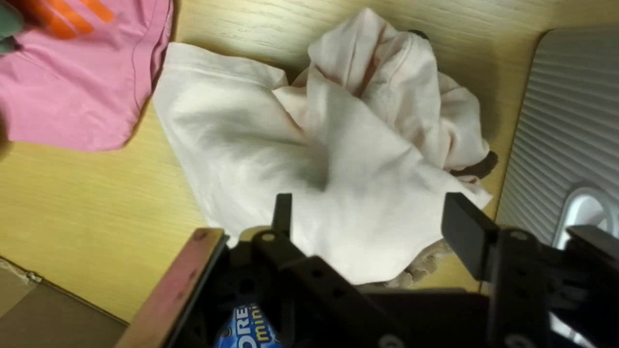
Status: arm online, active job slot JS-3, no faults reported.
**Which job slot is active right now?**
JS-3

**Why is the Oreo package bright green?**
It isn't green; it's blue.

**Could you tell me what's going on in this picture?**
A black gripper is held over a light wooden surface with a crumpled whitish cloth in the middle, a pink cloth at the upper left, a ridged grey object on the right and a blue Oreo mini package at the bottom.

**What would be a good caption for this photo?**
A gripper above a crumpled pale cloth on a wooden surface.

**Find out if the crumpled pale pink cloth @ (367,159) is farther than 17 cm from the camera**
yep

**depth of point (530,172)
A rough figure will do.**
26 cm

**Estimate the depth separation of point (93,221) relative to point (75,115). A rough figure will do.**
5 cm

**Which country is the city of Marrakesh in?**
Morocco

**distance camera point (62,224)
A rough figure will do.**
36 cm

